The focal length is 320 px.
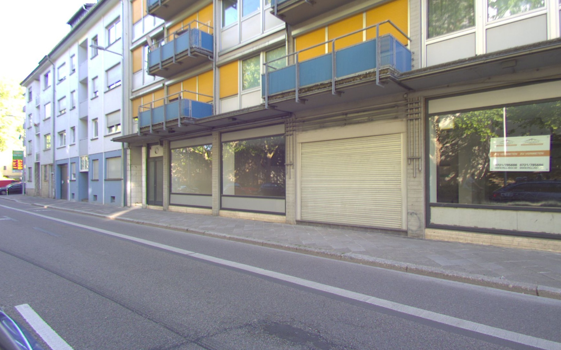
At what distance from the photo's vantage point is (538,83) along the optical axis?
6480 millimetres

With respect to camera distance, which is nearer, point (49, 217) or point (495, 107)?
point (495, 107)

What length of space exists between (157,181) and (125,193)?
365 cm

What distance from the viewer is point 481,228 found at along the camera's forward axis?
7.08 metres

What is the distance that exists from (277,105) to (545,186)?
16289mm

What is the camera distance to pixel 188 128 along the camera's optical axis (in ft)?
43.4

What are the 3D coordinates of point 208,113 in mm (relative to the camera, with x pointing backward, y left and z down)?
(-13058, 2900, -2403)

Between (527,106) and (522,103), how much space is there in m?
0.37

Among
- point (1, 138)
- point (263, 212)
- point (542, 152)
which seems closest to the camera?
point (542, 152)

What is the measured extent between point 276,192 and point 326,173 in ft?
39.4

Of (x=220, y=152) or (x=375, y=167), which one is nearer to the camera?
(x=375, y=167)

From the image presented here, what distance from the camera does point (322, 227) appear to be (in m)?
9.78

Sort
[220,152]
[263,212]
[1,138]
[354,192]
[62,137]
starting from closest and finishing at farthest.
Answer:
1. [354,192]
2. [263,212]
3. [220,152]
4. [62,137]
5. [1,138]

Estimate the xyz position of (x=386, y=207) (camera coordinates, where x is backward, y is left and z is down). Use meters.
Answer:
(-8.51, -2.78, 0.84)

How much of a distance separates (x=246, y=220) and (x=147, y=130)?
6.19m

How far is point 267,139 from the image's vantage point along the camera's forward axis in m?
12.1

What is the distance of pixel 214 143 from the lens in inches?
522

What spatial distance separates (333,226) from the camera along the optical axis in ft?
31.1

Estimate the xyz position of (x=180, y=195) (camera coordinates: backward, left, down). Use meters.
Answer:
(-15.10, 4.67, 0.92)

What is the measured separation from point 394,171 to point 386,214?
1.13 metres

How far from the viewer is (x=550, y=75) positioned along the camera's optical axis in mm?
6257

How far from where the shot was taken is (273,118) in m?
10.9
